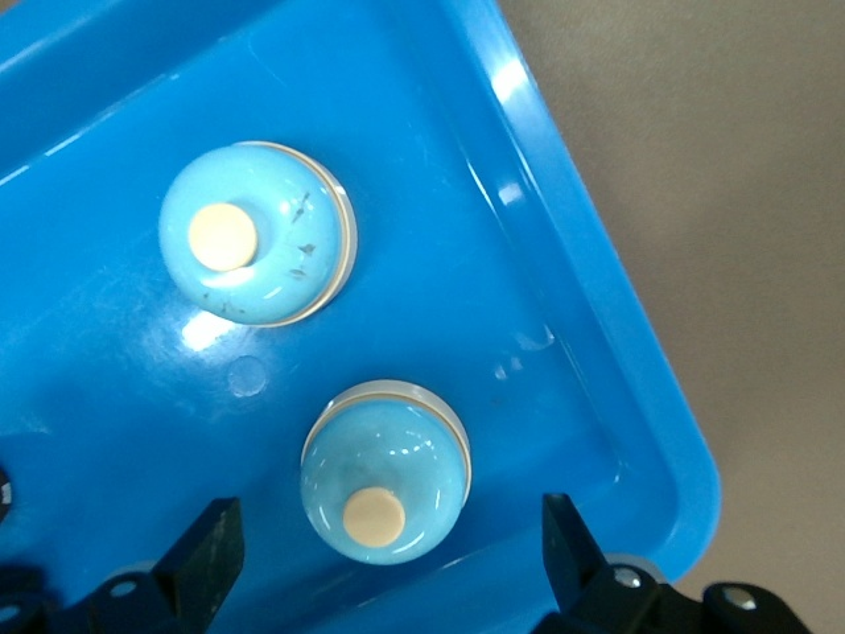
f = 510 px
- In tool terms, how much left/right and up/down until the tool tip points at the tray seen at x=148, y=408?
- left 9.9 centimetres, up 1.9 centimetres
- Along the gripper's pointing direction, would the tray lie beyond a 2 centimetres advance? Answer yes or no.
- yes
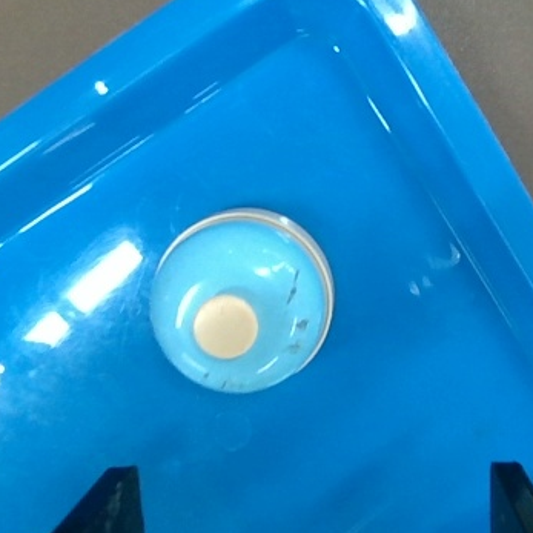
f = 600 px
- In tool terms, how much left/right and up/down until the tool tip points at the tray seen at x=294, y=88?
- left 1.0 centimetres, up 11.4 centimetres
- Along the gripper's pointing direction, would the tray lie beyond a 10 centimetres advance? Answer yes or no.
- no
